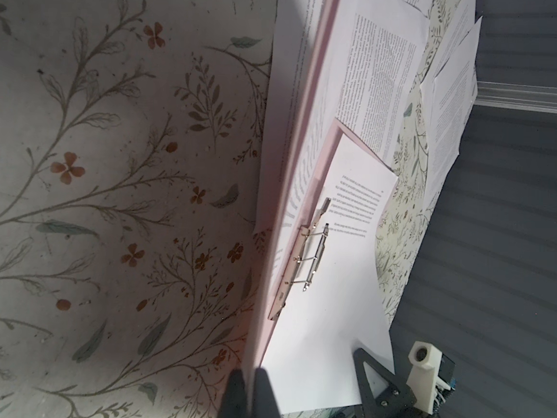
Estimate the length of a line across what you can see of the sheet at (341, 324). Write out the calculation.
Physical size ~ 32.0 cm
Edges: (312, 408), (393, 174)
Size in the image = sqrt((393 - 312)**2 + (408 - 174)**2) = 248 px
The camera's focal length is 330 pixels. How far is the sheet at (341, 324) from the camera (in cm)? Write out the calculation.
Distance from the camera = focal length * physical size / size in the image = 330 * 32.0 / 248 = 42.6 cm
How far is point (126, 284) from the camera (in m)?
0.198
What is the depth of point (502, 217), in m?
0.741
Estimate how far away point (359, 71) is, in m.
0.326
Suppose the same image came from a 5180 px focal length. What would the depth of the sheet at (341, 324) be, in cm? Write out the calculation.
Distance from the camera = focal length * physical size / size in the image = 5180 * 32.0 / 248 = 668.4 cm
